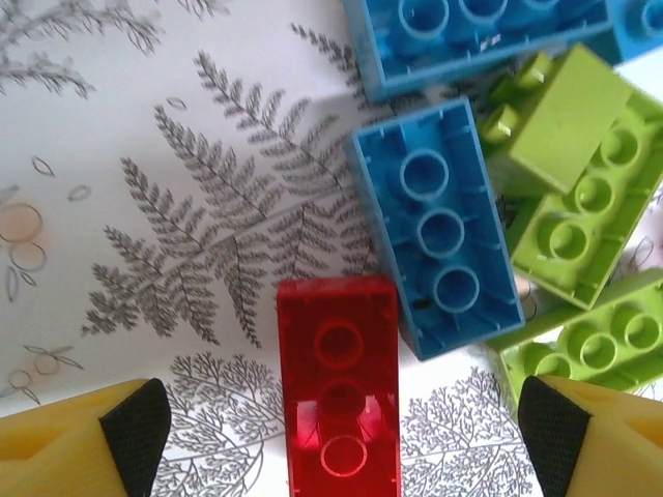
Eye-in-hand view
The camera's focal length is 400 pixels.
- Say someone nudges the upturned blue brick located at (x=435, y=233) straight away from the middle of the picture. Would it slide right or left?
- right
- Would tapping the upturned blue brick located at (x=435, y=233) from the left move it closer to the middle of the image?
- no
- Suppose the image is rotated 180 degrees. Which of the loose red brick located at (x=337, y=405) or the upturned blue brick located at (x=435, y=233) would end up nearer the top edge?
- the loose red brick
